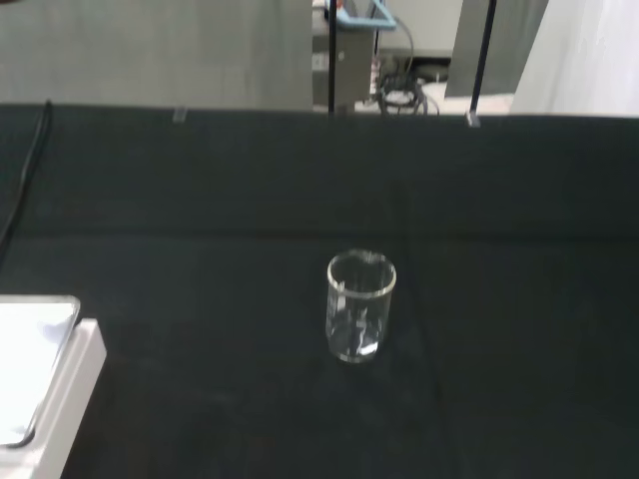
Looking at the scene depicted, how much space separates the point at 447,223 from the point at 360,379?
0.297m

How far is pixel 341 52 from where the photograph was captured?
2.154 metres

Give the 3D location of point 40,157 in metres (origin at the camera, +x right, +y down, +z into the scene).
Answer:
(-0.424, -0.126, 0.927)

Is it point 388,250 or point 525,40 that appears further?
point 525,40

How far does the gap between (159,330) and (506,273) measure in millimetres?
420

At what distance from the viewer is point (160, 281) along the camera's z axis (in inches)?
28.71

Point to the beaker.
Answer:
(359,306)

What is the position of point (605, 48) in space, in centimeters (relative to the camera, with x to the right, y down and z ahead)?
(65.4, -44.5, 142.1)

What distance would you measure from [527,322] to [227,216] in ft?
1.337

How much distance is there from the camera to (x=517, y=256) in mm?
784

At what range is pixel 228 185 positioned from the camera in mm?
887

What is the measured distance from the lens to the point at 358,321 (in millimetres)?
621

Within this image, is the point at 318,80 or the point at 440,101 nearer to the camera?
the point at 318,80

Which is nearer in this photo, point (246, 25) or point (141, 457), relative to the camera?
point (141, 457)

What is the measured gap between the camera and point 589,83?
1492 mm

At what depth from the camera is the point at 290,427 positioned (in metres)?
0.582

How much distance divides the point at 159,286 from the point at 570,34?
52.16 inches

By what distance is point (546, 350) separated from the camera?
26.21 inches
